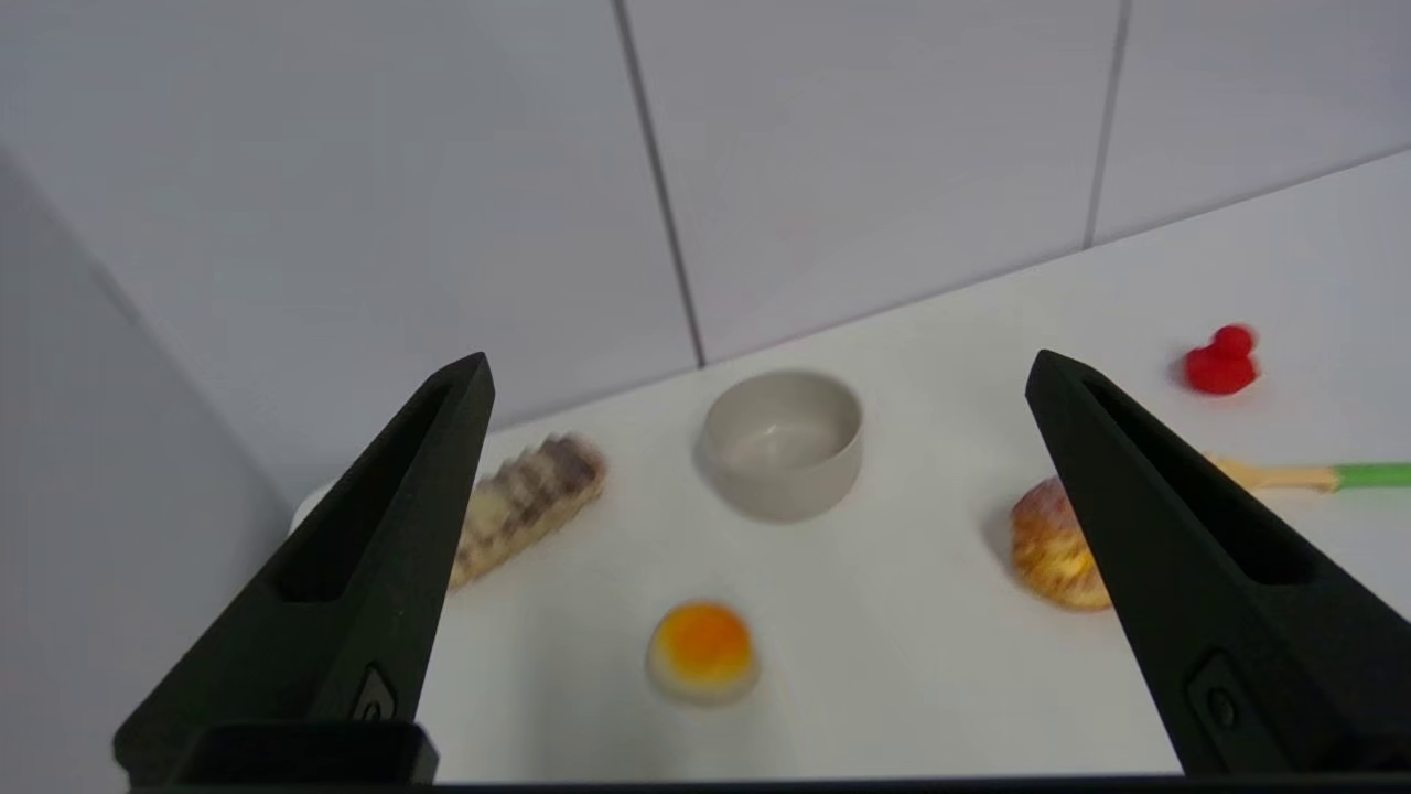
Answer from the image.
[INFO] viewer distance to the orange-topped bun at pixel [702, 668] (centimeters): 38.7
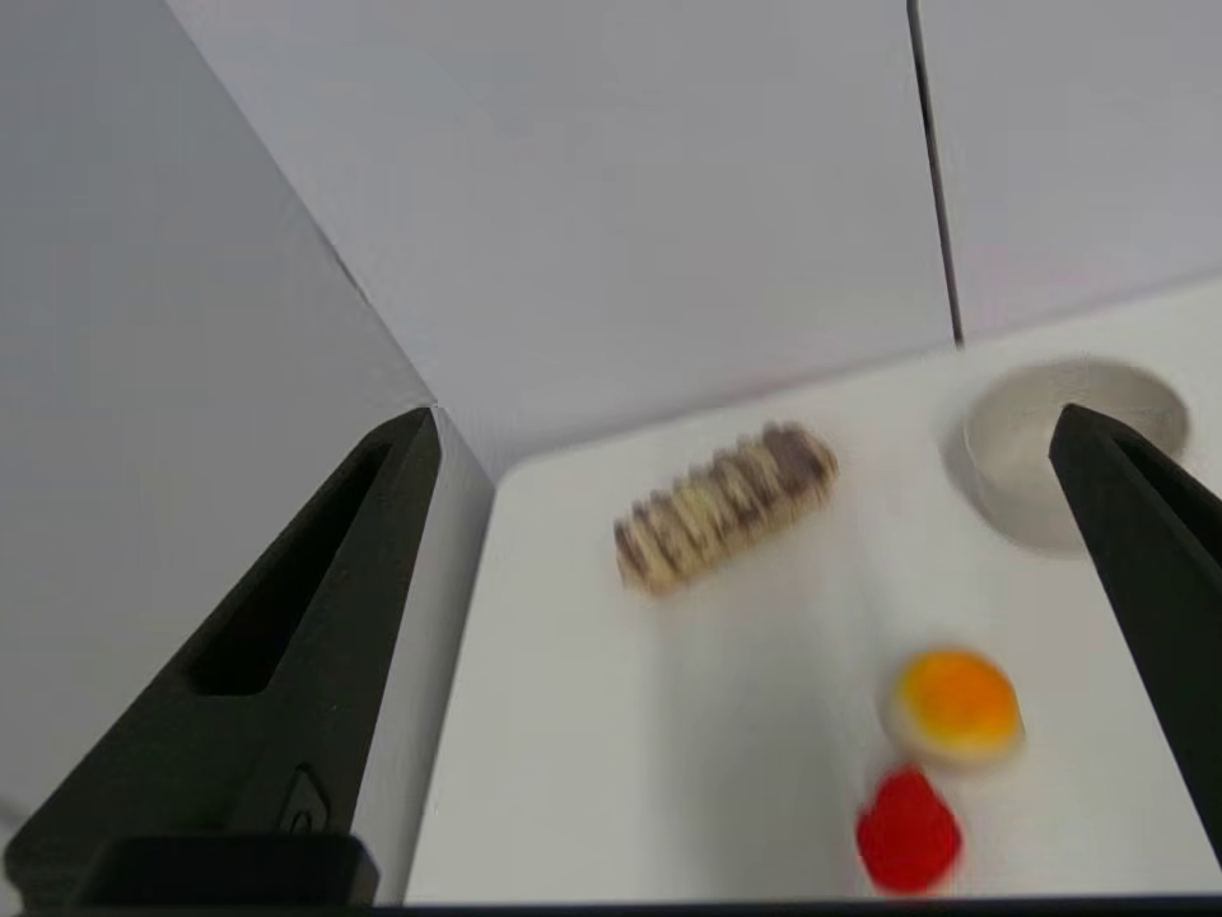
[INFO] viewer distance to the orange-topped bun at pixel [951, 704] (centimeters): 37.5
